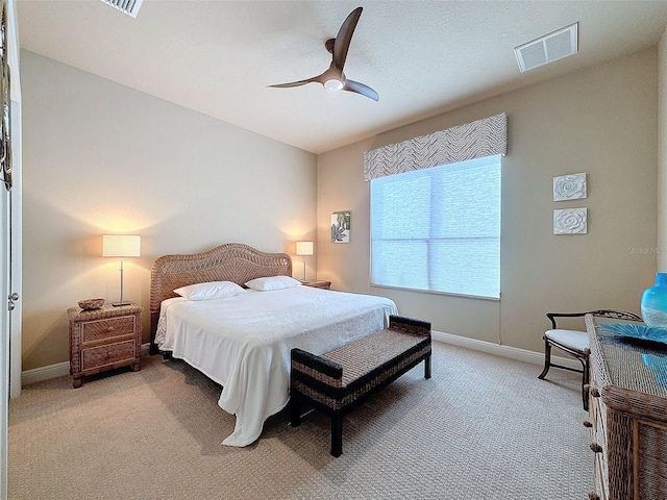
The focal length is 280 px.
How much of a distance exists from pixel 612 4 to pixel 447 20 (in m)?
1.14

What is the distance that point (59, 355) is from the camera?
2699 mm

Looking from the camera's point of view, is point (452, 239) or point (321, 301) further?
point (452, 239)

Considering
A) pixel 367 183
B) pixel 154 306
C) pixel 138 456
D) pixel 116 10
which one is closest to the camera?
pixel 138 456

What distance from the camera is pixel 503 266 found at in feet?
10.6

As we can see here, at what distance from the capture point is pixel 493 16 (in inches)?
81.7

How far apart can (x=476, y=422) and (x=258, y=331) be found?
1721mm

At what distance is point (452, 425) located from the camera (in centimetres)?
198

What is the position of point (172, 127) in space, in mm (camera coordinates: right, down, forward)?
(-2007, -1527, 3432)

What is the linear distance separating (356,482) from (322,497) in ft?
0.66

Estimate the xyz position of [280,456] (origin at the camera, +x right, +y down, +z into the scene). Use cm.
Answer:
(-32, 126, 167)

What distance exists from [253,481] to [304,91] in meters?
3.45

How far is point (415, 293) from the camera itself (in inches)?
158

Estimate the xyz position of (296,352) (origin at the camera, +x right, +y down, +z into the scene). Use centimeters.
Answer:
(-26, 71, 191)

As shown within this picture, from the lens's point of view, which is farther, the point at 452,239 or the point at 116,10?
the point at 452,239

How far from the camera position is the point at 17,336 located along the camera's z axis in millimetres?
2316

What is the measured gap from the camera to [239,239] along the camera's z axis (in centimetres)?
415

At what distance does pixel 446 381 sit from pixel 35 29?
4692 mm

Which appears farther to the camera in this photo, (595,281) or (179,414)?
(595,281)

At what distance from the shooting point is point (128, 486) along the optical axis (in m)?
1.46

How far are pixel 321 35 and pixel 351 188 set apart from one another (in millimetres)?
2576

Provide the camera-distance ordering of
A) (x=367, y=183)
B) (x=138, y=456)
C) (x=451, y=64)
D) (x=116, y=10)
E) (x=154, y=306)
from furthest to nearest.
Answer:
(x=367, y=183)
(x=154, y=306)
(x=451, y=64)
(x=116, y=10)
(x=138, y=456)

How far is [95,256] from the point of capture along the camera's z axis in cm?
291
